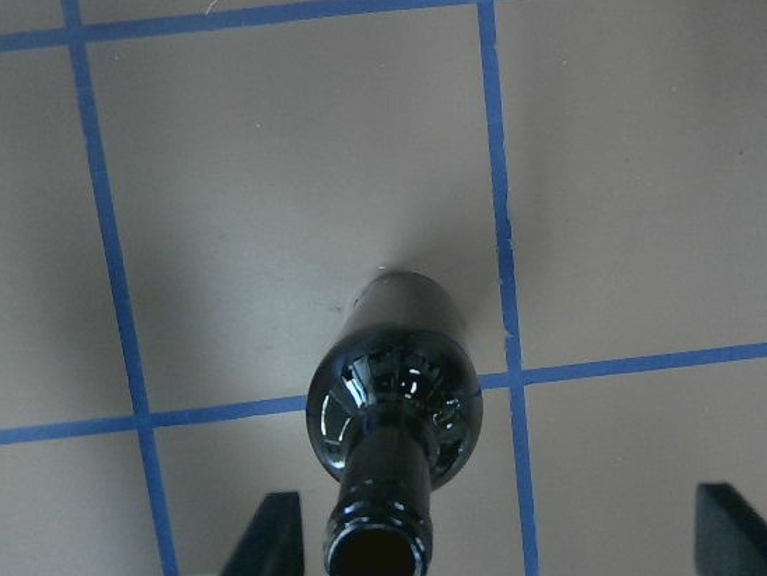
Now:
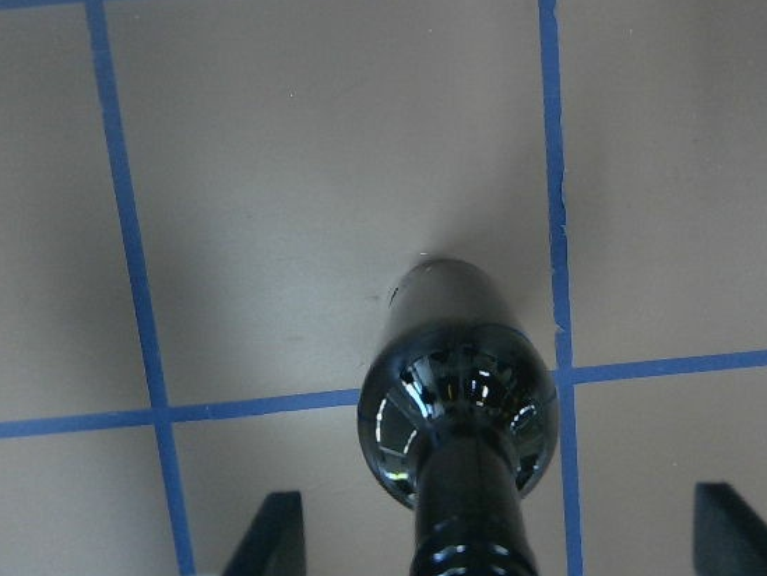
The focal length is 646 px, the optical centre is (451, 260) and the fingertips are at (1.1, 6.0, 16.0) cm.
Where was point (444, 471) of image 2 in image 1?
[367, 449]
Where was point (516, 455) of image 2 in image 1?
[435, 440]
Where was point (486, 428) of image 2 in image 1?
[411, 417]
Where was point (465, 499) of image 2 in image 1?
[380, 469]
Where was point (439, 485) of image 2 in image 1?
[362, 460]
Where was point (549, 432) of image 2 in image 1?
[471, 422]
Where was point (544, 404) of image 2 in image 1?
[467, 399]
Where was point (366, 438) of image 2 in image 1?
[314, 432]
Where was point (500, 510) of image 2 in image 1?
[408, 479]
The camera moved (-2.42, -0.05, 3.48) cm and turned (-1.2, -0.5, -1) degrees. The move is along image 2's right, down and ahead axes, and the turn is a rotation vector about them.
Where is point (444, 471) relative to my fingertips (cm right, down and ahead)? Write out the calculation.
In image 1: (367, 449)
Lens distortion: small
Without the rotation = (367, 449) rotated by (1.2, 0.5, 1) degrees = (370, 433)
Parallax in x = 370 − 444 = -74 px
Pixels from centre = 370 − 451 = -81 px
Depth = (focal length × move right − pixels from centre × move ahead) / parallax = (646 × (-2.42) − (-81) × 3.48) / (-74) = (-1563.32 − (-281.88)) / (-74) = -1281.44 / (-74) = 17.3 cm
Right of the camera = (x − centre x) × depth / focal length = (444 − 451) × 17.3 / 646 = -0.2 cm
Down from the camera = (y − centre y) × depth / focal length = (471 − 260) × 17.3 / 646 = 5.7 cm
From the fingertips = (right, down, depth) − fingertips = (-0.2, 5.7, 17.3) − (1.1, 6.0, 16.0) = (-1.3, -0.3, 1.3) cm
Between the fingers? maybe
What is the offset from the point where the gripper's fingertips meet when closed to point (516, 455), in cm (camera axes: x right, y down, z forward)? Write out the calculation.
In image 1: (435, 440)
Lens distortion: small
Without the rotation = (435, 440) rotated by (1.2, 0.5, 1) degrees = (438, 425)
Parallax in x = 438 − 516 = -78 px
Pixels from centre = 438 − 451 = -13 px
Depth = (focal length × move right − pixels from centre × move ahead) / parallax = (646 × (-2.42) − (-13) × 3.48) / (-78) = (-1563.32 − (-45.24)) / (-78) = -1518.08 / (-78) = 19.5 cm
Right of the camera = (x − centre x) × depth / focal length = (516 − 451) × 19.5 / 646 = 2.0 cm
Down from the camera = (y − centre y) × depth / focal length = (455 − 260) × 19.5 / 646 = 5.9 cm
From the fingertips = (right, down, depth) − fingertips = (2.0, 5.9, 19.5) − (1.1, 6.0, 16.0) = (0.9, -0.1, 3.5) cm
Between the fingers? no
